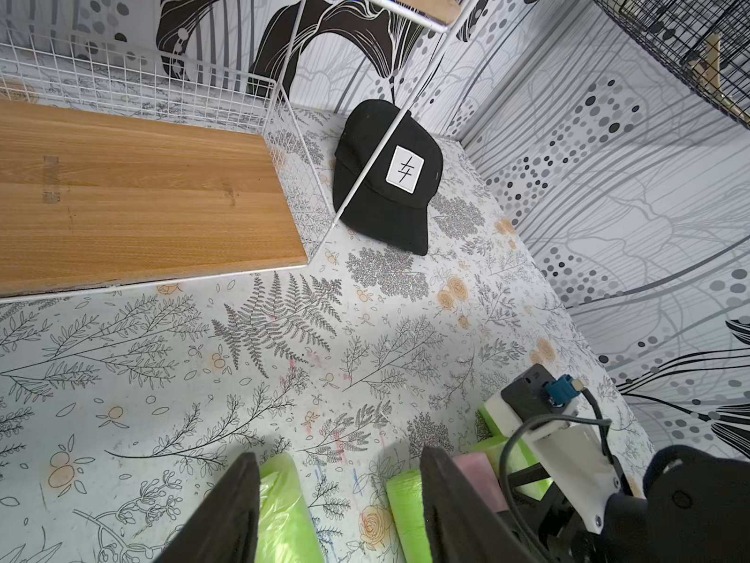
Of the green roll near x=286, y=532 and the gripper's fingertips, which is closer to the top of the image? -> The gripper's fingertips.
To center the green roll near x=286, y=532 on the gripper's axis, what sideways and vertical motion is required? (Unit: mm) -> Left by 33 mm / down by 140 mm.
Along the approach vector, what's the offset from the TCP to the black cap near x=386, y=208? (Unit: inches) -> 15.5 in.
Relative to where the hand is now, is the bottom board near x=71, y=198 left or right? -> Left.
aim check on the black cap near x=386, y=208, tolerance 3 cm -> No.
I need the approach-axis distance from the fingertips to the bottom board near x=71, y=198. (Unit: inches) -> 8.7 in.
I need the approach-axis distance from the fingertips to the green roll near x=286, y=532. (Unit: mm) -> 53 mm.
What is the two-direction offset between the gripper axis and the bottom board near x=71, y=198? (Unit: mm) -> Left by 237 mm / up by 25 mm.
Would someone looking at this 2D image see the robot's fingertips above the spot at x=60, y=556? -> Yes.
